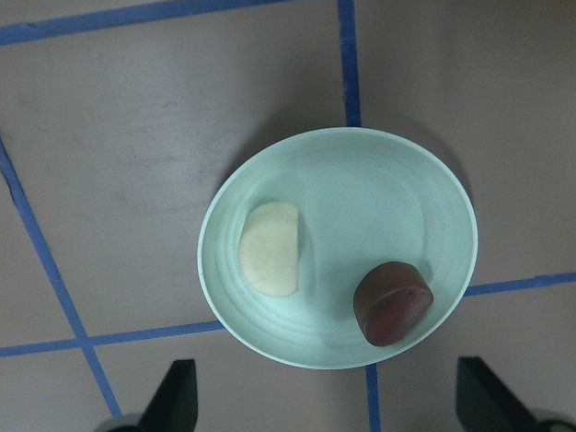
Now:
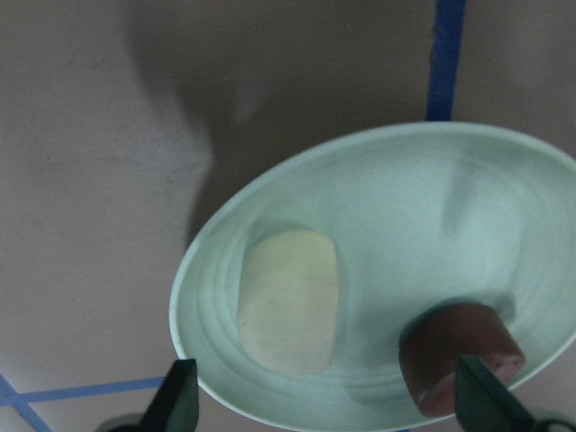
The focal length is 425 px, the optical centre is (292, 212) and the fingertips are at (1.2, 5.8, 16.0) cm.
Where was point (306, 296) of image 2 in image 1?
[278, 233]
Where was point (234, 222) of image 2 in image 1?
[237, 194]
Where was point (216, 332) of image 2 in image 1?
[226, 278]
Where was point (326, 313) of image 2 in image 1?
[291, 245]
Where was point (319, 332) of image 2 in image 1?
[287, 259]
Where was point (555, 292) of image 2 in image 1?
[451, 250]
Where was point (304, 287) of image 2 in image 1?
[275, 226]
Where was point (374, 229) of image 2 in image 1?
[325, 204]
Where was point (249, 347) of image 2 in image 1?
[245, 270]
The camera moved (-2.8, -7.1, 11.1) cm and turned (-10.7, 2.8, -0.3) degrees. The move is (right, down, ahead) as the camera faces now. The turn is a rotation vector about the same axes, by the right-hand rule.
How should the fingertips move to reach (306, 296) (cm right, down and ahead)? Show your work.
Same point in image 1: (278, 233)
Lens distortion: small
With the camera's turn undone = (278, 233) rotated by (10.7, -2.8, 0.3) degrees = (257, 153)
Parallax in y = 153 - 296 = -143 px
Pixels from centre = 153 - 212 = -59 px
Depth = (focal length * move down - pixels from centre * move ahead) / parallax = (425 * (-7.1) - (-59) * 11.1) / (-143) = (-3017.5 - (-654.9)) / (-143) = -2362.6 / (-143) = 16.5 cm
Right of the camera = (x - centre x) * depth / focal length = (306 - 292) * 16.5 / 425 = 0.5 cm
Down from the camera = (y - centre y) * depth / focal length = (296 - 212) * 16.5 / 425 = 3.3 cm
From the fingertips = (right, down, depth) - fingertips = (0.5, 3.3, 16.5) - (1.2, 5.8, 16.0) = (-0.7, -2.5, 0.5) cm
Between the fingers? no
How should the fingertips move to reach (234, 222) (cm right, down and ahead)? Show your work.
Same point in image 1: (237, 194)
Lens distortion: small
With the camera's turn undone = (237, 194) rotated by (10.7, -2.8, 0.3) degrees = (214, 112)
Parallax in y = 112 - 222 = -110 px
Pixels from centre = 112 - 212 = -100 px
Depth = (focal length * move down - pixels from centre * move ahead) / parallax = (425 * (-7.1) - (-100) * 11.1) / (-110) = (-3017.5 - (-1110)) / (-110) = -1907.5 / (-110) = 17.3 cm
Right of the camera = (x - centre x) * depth / focal length = (234 - 292) * 17.3 / 425 = -2.4 cm
Down from the camera = (y - centre y) * depth / focal length = (222 - 212) * 17.3 / 425 = 0.4 cm
From the fingertips = (right, down, depth) - fingertips = (-2.4, 0.4, 17.3) - (1.2, 5.8, 16.0) = (-3.6, -5.4, 1.3) cm
Between the fingers? no
